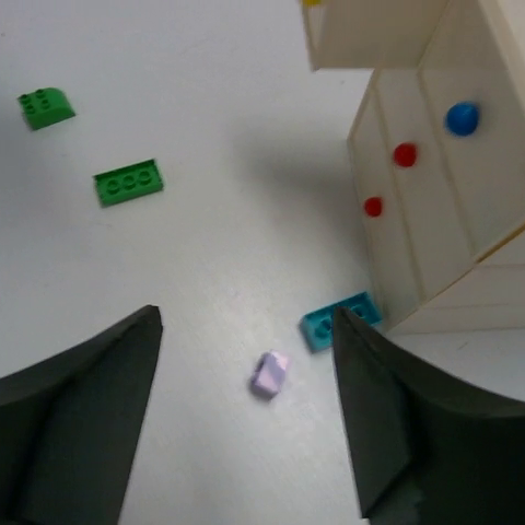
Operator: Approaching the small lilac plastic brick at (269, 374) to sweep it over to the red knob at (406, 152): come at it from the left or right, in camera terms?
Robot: left
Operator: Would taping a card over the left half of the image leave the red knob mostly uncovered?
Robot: yes
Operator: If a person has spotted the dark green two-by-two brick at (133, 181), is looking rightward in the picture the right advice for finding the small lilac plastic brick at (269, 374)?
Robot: yes
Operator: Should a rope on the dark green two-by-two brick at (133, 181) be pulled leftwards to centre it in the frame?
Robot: no
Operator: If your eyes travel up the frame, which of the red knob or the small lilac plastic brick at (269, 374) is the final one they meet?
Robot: the red knob
